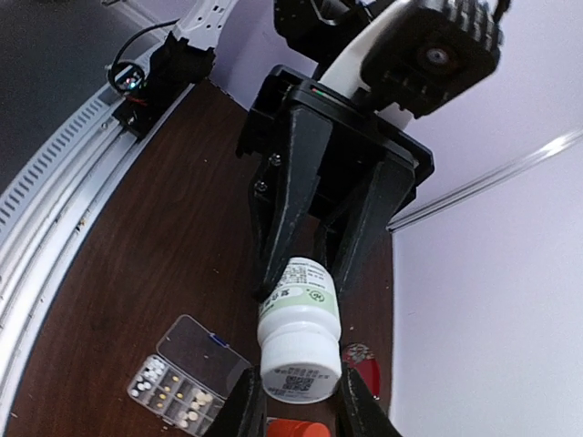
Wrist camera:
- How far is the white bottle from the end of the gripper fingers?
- 0.8 in
